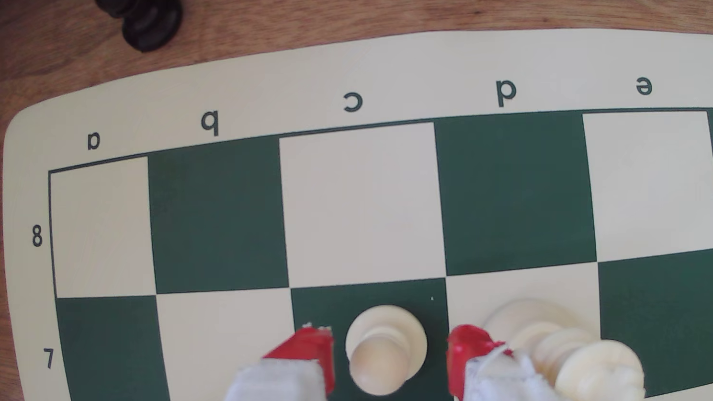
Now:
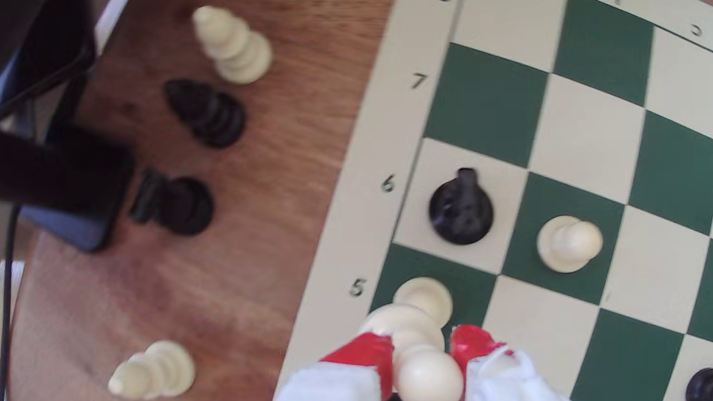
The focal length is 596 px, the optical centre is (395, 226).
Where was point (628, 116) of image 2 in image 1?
[275, 307]
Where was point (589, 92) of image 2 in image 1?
[213, 296]
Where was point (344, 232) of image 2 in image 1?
out of view
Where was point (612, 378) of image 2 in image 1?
out of view
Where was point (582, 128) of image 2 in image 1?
[221, 350]
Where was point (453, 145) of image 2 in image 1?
out of view
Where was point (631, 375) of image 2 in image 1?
out of view
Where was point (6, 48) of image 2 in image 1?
out of view
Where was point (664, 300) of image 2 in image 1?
out of view
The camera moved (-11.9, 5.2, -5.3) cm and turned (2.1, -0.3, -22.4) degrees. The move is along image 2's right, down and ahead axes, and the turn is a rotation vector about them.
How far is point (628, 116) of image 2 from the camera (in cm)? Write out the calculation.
Same point in image 1: (275, 307)
Lens distortion: too large to triangulate
Depth ≈ 19.6 cm
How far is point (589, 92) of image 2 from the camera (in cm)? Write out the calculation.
Same point in image 1: (213, 296)
Lens distortion: too large to triangulate
Depth ≈ 19.7 cm
